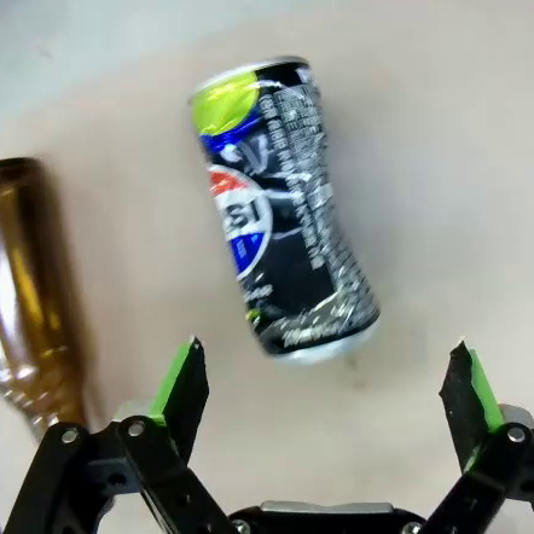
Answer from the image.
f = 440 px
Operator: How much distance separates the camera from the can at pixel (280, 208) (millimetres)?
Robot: approx. 156 mm
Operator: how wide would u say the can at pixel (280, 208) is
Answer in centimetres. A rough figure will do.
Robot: approx. 4 cm
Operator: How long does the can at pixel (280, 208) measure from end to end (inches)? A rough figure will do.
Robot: approx. 4 in
